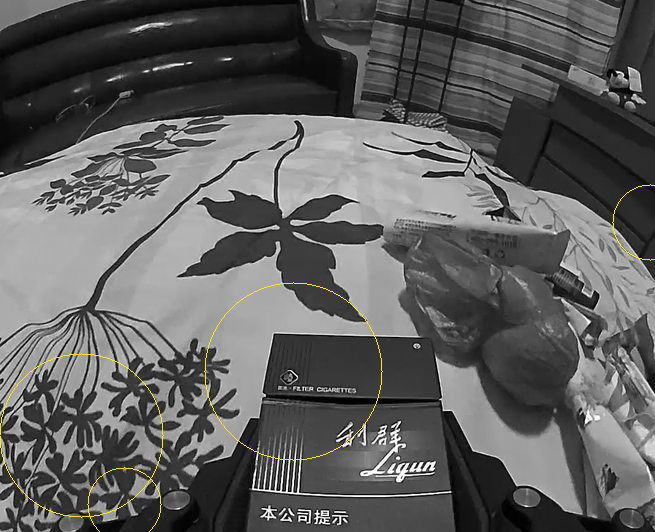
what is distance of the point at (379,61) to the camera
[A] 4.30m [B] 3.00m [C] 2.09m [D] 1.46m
[C]

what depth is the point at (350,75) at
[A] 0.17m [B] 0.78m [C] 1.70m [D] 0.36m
[C]

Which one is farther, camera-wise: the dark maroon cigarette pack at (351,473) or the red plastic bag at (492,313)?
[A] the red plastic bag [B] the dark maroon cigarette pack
[A]

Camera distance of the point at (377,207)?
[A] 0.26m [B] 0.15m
[A]

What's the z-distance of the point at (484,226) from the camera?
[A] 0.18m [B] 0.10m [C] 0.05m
[A]

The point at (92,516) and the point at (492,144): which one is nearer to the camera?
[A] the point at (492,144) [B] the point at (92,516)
[B]

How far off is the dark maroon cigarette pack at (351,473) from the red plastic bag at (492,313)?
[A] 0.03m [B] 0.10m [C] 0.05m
[B]

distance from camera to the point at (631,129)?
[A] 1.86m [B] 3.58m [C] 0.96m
[C]

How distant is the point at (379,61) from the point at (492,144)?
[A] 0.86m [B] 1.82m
[A]

